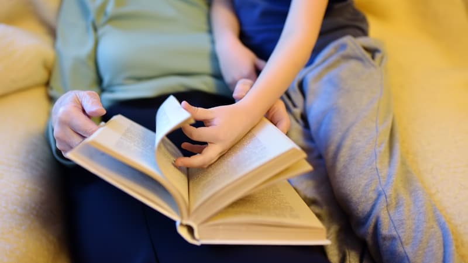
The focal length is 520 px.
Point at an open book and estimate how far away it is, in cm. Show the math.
Pixel: (208, 190)
Opposite edges: (78, 145), (322, 225)
Apparent size = √((322 - 78)² + (225 - 145)²) = 257 px
Actual size ≈ 25.0 cm
Depth = focal length × actual size / apparent size = 520 × 25.0 / 257 = 50.6 cm
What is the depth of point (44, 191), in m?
0.635
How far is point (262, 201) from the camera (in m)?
0.539
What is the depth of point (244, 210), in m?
0.519
